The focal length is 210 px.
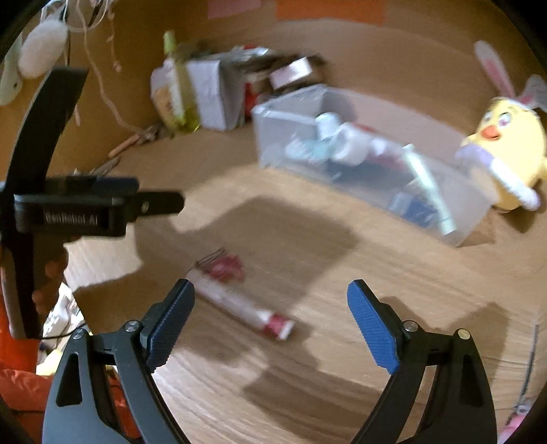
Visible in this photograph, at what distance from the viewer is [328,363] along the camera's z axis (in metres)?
0.111

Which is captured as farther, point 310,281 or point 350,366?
point 310,281

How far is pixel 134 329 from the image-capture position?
64mm

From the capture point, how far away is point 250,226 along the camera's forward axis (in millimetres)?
194

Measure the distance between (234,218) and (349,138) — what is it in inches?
5.12

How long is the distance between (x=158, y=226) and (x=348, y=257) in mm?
188

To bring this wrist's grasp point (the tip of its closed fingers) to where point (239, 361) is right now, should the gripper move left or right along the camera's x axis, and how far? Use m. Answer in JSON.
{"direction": "left", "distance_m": 0.020}

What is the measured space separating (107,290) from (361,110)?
0.395 metres

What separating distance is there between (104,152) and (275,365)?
49.4 cm

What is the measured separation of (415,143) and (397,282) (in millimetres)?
227

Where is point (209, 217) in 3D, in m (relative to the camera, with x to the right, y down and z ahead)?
(-0.060, -0.009, 0.205)

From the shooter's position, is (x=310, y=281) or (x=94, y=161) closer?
(x=310, y=281)

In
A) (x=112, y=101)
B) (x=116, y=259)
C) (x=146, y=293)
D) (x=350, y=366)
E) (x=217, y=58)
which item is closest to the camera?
(x=350, y=366)

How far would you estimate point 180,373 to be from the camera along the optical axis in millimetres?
109

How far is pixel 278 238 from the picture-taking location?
0.182 m

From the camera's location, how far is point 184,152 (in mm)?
312

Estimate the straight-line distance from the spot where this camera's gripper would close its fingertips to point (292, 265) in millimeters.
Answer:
39

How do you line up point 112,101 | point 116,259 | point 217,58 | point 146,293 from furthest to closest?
point 112,101
point 217,58
point 116,259
point 146,293

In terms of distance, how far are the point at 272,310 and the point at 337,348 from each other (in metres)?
0.053

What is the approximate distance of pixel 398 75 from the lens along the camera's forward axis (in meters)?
0.248

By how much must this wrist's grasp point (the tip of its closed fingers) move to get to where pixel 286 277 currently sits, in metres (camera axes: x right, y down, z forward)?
(0.012, 0.002, 0.027)

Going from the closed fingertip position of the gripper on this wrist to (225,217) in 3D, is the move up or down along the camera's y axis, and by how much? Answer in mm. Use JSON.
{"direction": "up", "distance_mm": 46}

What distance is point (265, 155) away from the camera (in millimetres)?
244

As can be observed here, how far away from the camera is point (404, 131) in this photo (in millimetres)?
242

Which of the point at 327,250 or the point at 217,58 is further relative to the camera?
the point at 217,58

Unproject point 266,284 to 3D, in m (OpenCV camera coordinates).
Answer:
(-0.002, 0.043, 0.154)

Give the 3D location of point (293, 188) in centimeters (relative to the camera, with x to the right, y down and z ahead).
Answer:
(2.6, -4.2, 22.7)
